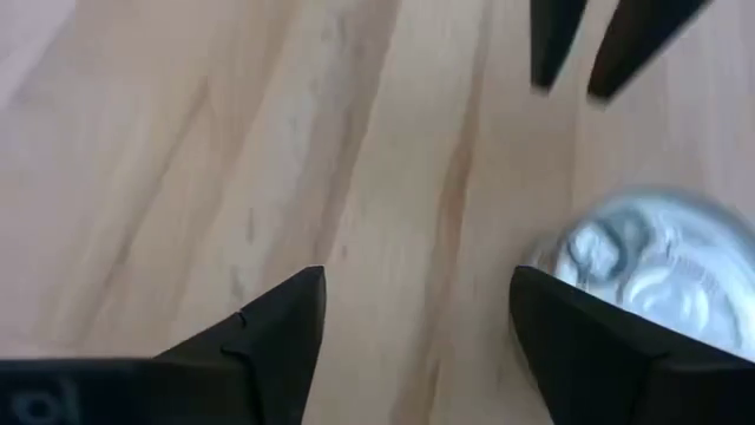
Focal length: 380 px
With respect to the gripper tips, the lateral displacement of the can is 0.080 m to the right.
Along the tool axis, the can sits beyond the tool tip by 0.016 m.
